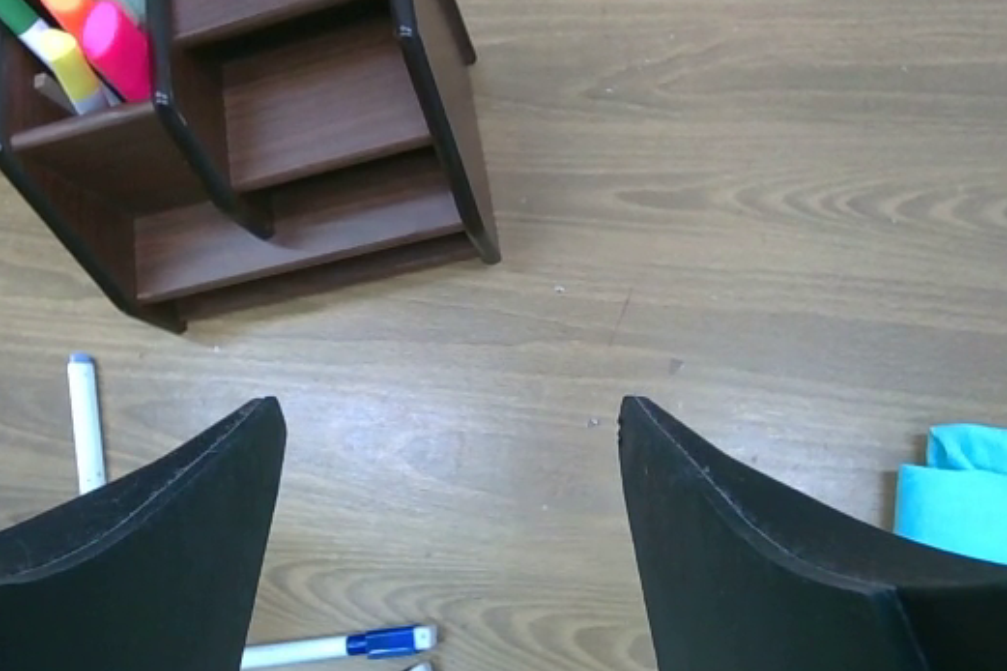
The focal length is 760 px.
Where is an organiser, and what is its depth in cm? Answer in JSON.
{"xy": [300, 157], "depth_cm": 32.9}
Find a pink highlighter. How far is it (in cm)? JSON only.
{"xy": [115, 45], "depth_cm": 28.5}
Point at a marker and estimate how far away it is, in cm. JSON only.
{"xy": [393, 641], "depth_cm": 33.3}
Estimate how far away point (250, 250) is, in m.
0.369
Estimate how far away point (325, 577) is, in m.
0.361
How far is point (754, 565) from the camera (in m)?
0.076
